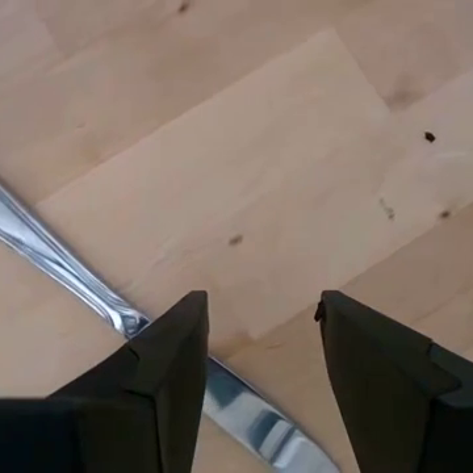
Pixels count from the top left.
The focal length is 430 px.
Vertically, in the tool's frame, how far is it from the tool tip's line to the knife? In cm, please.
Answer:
Down 6.4 cm.
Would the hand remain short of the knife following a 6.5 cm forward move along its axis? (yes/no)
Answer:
No.
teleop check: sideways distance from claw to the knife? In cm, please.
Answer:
Left 0.3 cm.
